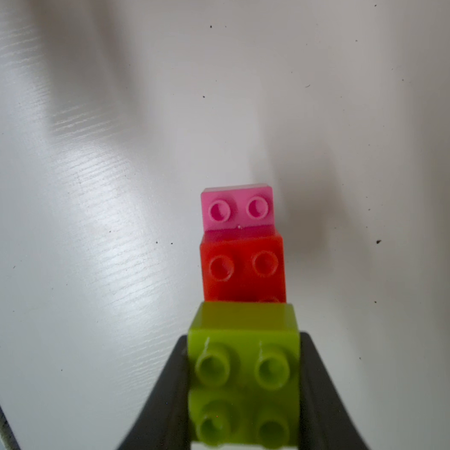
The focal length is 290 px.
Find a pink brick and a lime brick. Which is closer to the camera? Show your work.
Pink brick: at (239, 205), depth ≈ 11.1 cm
Lime brick: at (242, 337), depth ≈ 7.9 cm
Compare the depths: 7.9 < 11.1
Closer: lime brick
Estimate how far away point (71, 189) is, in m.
0.21
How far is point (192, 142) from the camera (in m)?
0.22
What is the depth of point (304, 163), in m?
0.22
